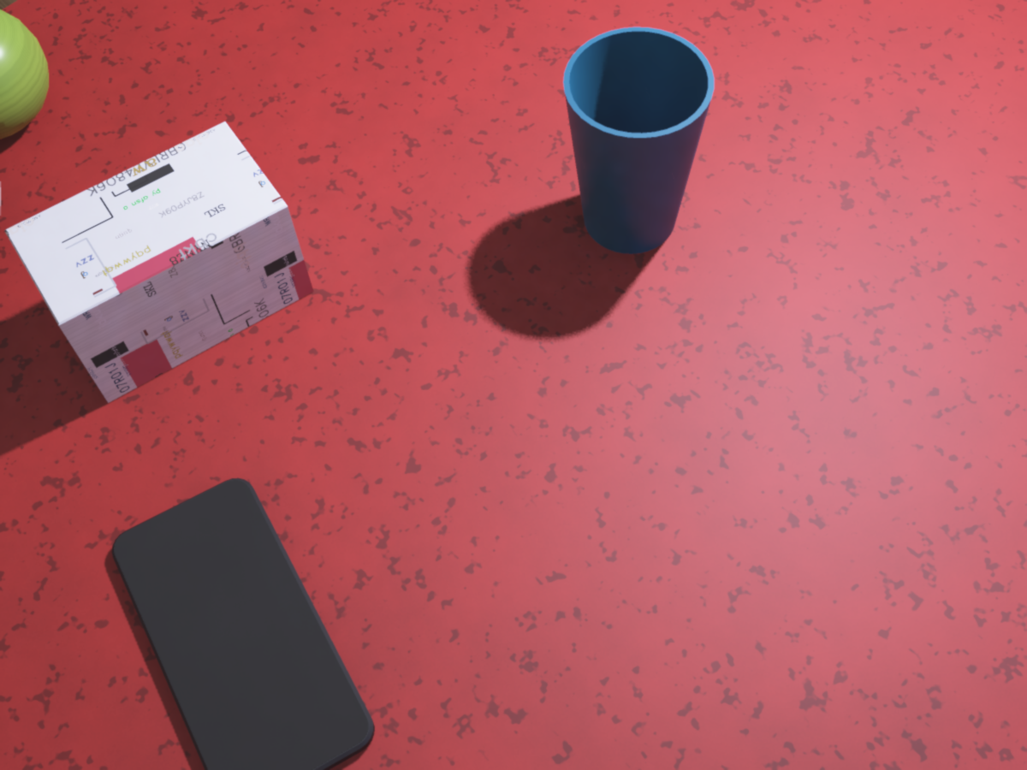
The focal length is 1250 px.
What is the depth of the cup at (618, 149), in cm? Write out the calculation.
Real size ≈ 12.2 cm
Endpoints: (593, 239), (654, 28)
Apparent size = √((654 − 593)² + (239 − 28)²) = 220 px
Distance = focal length × real size ÷ apparent size = 1250 × 12.2 ÷ 220 = 69.3 cm
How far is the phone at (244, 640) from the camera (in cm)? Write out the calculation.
Real size ≈ 7.6 cm
Endpoints: (166, 680), (313, 606)
Apparent size = √((313 − 166)² + (680 − 606)²) = 165 px
Distance = focal length × real size ÷ apparent size = 1250 × 7.6 ÷ 165 = 57.6 cm
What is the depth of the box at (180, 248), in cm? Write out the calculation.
Real size ≈ 12.7 cm
Endpoints: (54, 318), (279, 195)
Apparent size = √((279 − 54)² + (318 − 195)²) = 256 px
Distance = focal length × real size ÷ apparent size = 1250 × 12.7 ÷ 256 = 62.0 cm
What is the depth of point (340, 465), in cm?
65.0
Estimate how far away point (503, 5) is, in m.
0.819
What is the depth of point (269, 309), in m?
0.695
